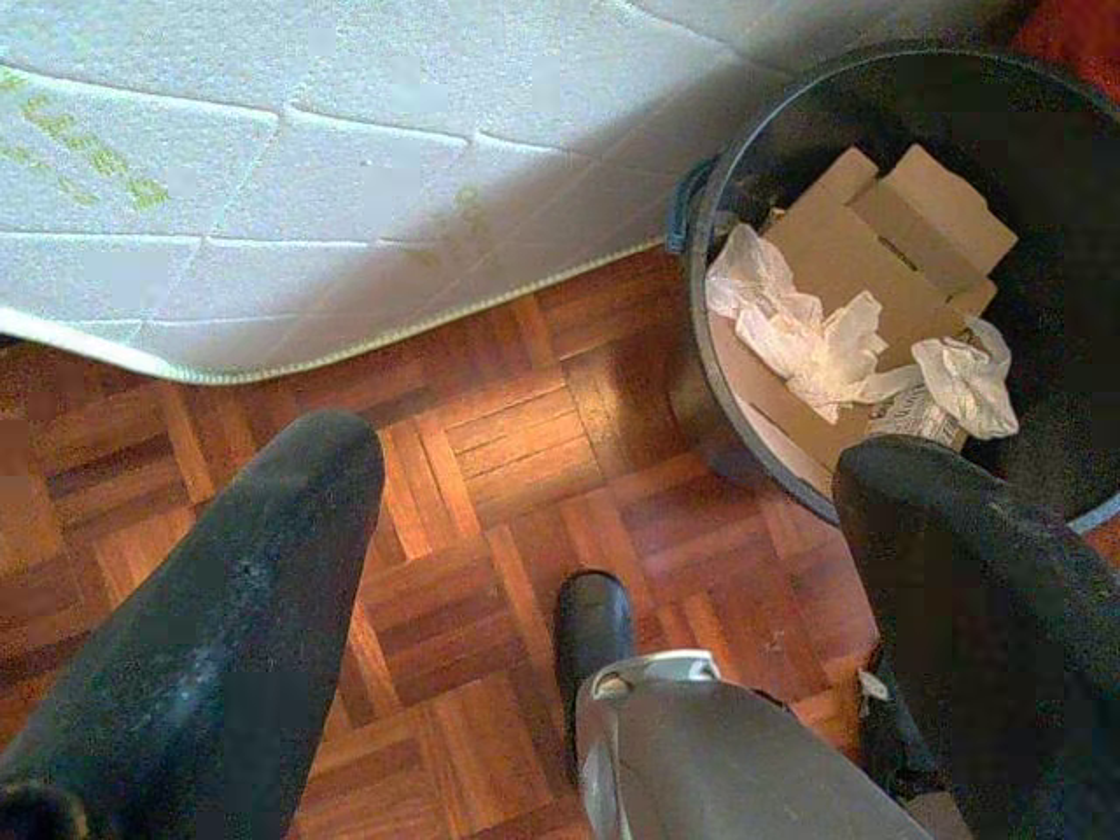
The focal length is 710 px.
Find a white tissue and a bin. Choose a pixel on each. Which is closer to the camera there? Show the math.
White tissue: at (966, 377), depth: about 49.9 cm
Bin: at (865, 104), depth: about 44.2 cm
Depths: 44.2 < 49.9
Answer: bin
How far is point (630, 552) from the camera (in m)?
0.637
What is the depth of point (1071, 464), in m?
0.431
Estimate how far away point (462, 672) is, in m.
0.620
